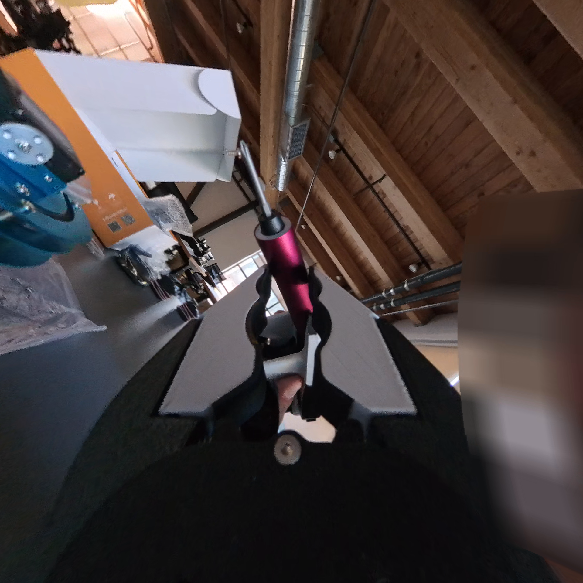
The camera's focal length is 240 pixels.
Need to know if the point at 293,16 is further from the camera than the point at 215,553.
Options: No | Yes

Yes

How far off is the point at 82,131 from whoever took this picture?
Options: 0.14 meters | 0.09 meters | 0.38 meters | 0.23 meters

0.38 meters

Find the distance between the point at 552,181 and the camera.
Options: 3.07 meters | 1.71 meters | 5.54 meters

1.71 meters

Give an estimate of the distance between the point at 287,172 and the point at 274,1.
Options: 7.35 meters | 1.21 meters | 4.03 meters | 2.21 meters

2.21 meters

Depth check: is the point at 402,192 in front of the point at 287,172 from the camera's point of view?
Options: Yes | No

Yes

